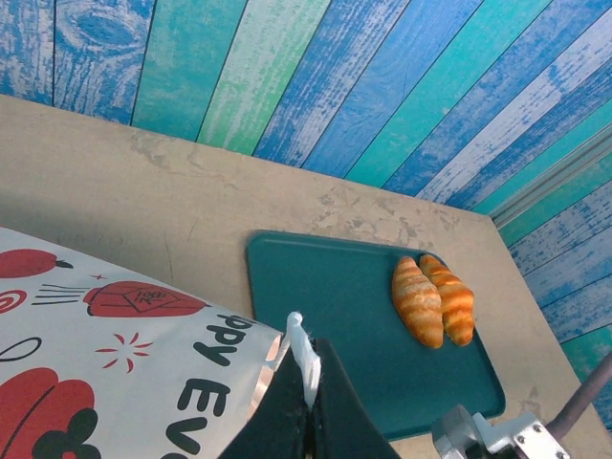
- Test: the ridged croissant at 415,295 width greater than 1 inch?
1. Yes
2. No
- 1. Yes
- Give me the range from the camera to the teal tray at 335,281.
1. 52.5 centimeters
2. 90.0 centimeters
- 1. 52.5 centimeters
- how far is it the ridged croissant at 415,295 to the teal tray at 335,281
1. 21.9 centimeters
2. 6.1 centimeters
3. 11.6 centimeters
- 3. 11.6 centimeters
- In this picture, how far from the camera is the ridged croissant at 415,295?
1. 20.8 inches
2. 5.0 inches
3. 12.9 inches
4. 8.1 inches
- 1. 20.8 inches
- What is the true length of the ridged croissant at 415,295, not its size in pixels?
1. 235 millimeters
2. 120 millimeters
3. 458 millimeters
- 2. 120 millimeters
